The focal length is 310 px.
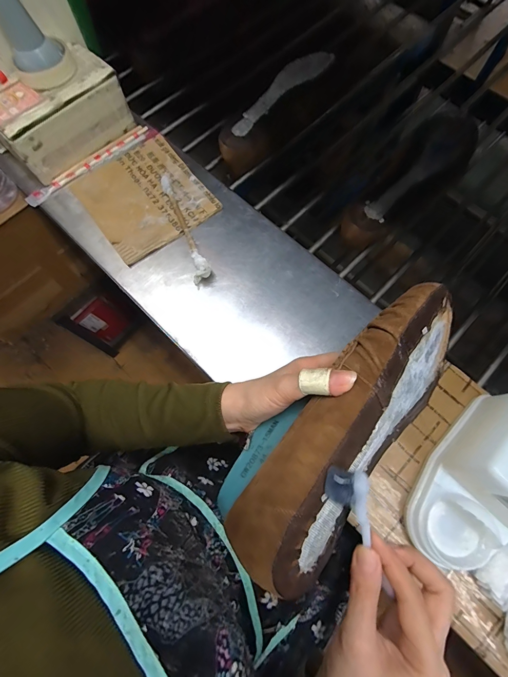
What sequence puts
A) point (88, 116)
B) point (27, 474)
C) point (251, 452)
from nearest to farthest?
1. point (27, 474)
2. point (251, 452)
3. point (88, 116)

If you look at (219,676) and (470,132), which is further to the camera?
(470,132)

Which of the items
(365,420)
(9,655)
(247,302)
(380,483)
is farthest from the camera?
(247,302)

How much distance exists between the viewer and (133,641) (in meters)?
0.164

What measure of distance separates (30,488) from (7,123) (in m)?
0.535

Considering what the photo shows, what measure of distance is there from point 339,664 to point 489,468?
196 millimetres

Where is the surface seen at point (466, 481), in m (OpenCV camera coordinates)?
(0.213, 0.144, 0.311)

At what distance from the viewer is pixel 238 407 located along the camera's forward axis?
0.895 feet

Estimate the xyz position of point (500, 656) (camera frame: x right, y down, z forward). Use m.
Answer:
(0.247, 0.319, 0.311)

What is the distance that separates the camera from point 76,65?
1.556 ft

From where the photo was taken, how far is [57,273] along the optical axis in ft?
2.572

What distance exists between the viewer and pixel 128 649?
0.524 ft

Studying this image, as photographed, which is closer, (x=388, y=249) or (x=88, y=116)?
(x=88, y=116)

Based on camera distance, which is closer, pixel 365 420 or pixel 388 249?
pixel 365 420

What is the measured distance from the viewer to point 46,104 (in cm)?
46.8

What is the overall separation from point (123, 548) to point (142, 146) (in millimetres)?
595

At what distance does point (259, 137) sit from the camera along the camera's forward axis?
53.7 cm

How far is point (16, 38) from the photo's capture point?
0.457 meters

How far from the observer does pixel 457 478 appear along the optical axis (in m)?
0.321

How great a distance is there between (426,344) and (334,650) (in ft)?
0.750

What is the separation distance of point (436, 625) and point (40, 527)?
0.262 m

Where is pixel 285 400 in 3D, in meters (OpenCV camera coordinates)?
(0.025, 0.050, 0.252)

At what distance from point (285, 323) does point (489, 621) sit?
1.274 ft
